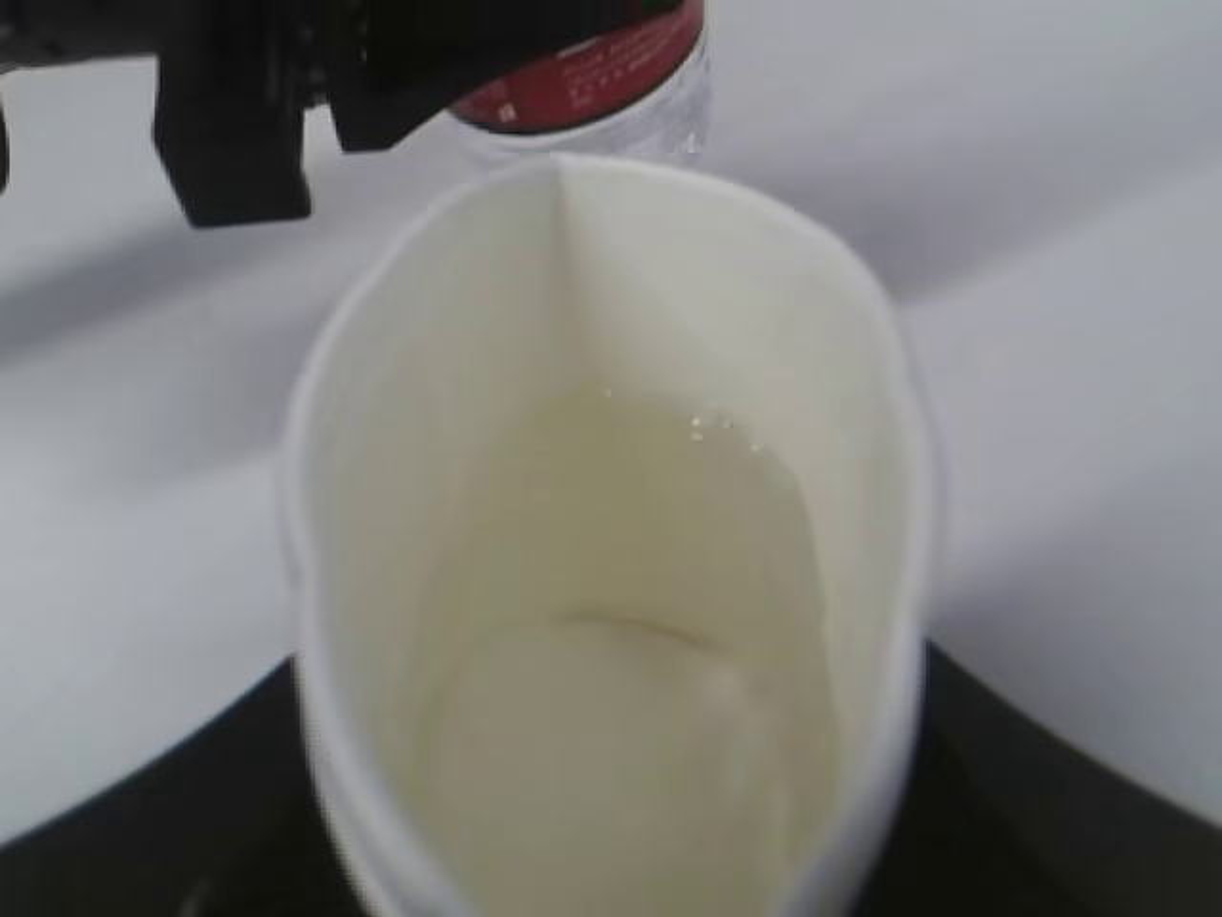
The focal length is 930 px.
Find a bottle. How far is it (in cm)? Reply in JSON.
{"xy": [625, 94], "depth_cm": 24.3}
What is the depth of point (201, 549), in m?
0.289
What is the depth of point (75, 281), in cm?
41.7
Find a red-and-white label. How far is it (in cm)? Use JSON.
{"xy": [566, 90], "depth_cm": 23.9}
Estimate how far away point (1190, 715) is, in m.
0.199
